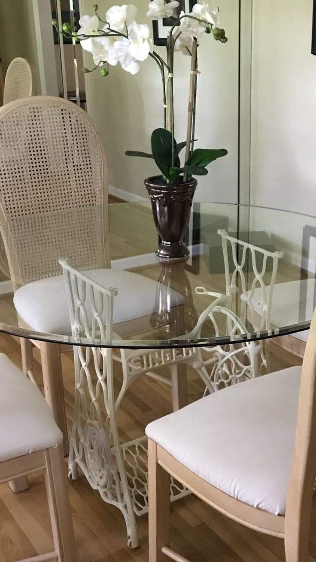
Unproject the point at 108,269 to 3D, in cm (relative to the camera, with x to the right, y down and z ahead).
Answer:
(-14, -3, 180)

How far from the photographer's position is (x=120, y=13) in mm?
1469

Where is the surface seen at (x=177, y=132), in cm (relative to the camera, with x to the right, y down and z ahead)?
(11, -83, 340)

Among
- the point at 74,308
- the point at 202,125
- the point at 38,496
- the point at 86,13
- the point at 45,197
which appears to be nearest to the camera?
the point at 74,308

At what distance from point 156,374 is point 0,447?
3.48 ft

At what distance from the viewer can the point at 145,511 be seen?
5.71 ft

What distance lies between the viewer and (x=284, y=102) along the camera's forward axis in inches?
123

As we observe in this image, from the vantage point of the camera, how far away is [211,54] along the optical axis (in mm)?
3326

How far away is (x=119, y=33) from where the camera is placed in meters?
1.49

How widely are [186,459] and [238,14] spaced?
2712mm

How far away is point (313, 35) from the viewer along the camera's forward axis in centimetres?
278

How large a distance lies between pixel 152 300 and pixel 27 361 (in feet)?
2.63

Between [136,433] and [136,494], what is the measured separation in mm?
318

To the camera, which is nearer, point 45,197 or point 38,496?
point 38,496

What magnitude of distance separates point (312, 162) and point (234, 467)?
2173 millimetres

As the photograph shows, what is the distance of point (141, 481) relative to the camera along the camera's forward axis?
1775 mm

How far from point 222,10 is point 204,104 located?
49 cm

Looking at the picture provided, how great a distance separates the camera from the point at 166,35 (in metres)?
3.09

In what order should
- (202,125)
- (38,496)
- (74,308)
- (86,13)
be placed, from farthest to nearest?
(202,125), (86,13), (38,496), (74,308)

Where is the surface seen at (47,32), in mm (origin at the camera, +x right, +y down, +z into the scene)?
(-522, -1176, 2896)

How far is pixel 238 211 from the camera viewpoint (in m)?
2.26

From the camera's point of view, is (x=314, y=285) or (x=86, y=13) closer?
(x=314, y=285)

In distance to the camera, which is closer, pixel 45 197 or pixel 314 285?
pixel 314 285
